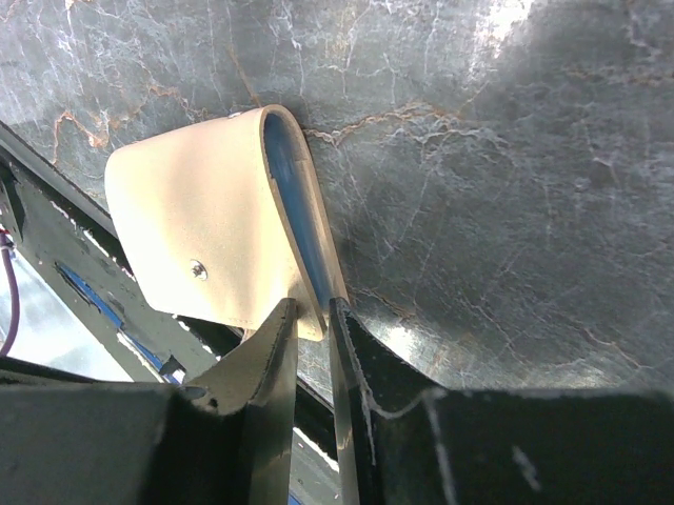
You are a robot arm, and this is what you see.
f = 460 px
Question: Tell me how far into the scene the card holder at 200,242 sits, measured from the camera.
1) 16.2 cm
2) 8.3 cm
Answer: 1

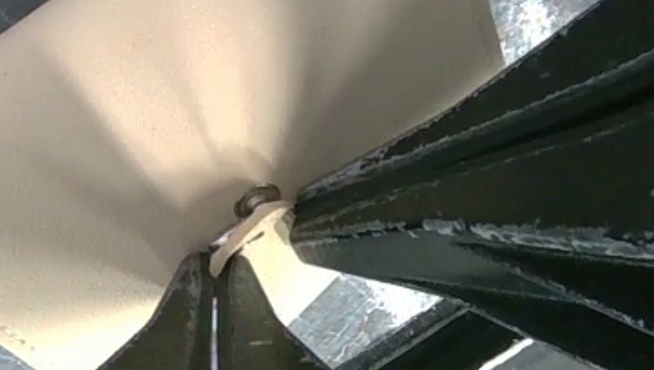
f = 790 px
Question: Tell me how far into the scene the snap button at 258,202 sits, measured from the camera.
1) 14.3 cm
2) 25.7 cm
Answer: 1

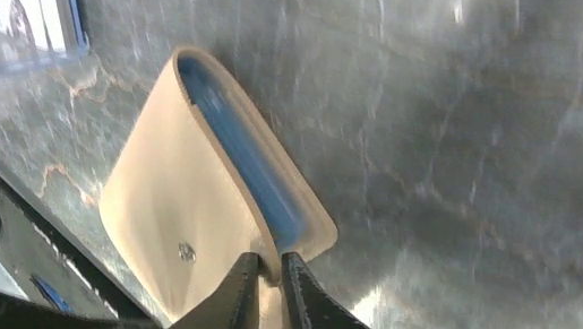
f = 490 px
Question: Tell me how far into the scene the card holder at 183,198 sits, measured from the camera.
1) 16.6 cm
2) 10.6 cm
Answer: 1

